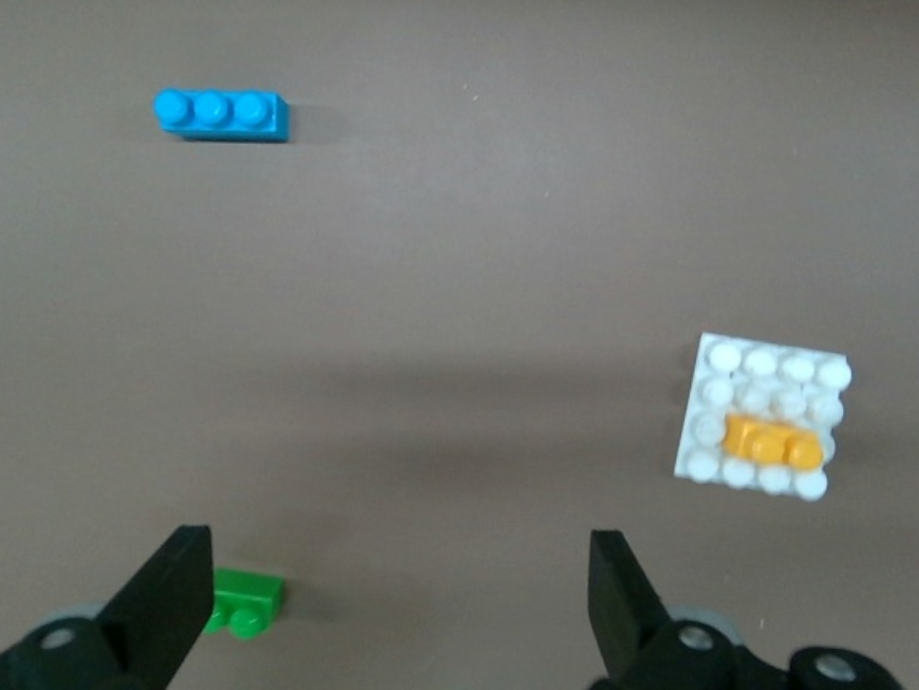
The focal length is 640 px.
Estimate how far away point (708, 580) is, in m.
0.576
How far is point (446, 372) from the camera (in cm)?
56.1
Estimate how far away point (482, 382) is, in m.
0.561
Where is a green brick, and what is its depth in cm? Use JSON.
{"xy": [246, 604], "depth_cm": 53.8}
